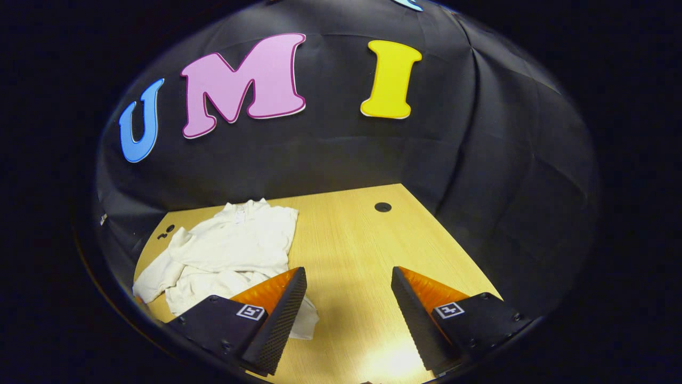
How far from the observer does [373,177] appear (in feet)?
2.016

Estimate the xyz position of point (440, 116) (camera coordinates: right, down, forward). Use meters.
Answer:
(0.346, -0.320, 0.471)

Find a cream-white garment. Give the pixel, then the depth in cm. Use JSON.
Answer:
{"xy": [229, 250], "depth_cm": 36.0}

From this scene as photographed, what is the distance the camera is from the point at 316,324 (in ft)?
0.731

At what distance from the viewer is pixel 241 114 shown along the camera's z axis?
334mm

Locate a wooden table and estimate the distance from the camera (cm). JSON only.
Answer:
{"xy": [362, 250], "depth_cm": 38.4}

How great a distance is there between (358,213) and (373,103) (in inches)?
14.69

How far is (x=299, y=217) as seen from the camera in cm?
51.1

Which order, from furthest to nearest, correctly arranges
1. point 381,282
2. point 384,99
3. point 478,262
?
point 478,262 > point 384,99 > point 381,282

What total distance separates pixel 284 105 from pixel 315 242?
0.407 meters

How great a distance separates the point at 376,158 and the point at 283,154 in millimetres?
304

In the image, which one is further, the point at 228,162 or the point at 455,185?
the point at 455,185

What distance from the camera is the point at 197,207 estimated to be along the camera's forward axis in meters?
0.539

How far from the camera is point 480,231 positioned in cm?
50.6

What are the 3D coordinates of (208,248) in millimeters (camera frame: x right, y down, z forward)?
(-378, 167, 352)

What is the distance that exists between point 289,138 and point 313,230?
11.73 inches

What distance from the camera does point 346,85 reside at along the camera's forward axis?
363mm

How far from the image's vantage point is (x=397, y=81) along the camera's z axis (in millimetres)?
370

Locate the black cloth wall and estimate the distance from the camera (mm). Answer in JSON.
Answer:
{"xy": [330, 154], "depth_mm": 512}

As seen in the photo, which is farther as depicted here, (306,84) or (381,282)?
(306,84)
